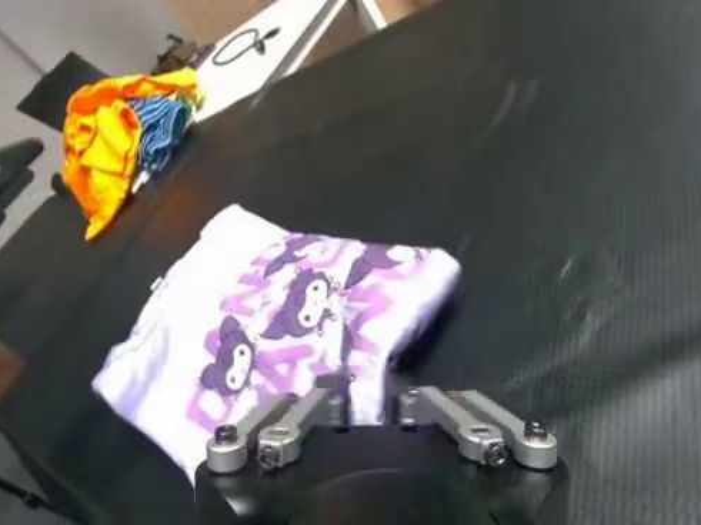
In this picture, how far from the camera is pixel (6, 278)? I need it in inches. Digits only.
44.3

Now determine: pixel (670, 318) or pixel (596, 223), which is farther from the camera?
pixel (596, 223)

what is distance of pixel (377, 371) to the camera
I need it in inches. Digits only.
9.3

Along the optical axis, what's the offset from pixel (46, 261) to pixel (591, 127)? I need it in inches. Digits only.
-27.4

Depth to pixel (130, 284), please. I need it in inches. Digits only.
22.5

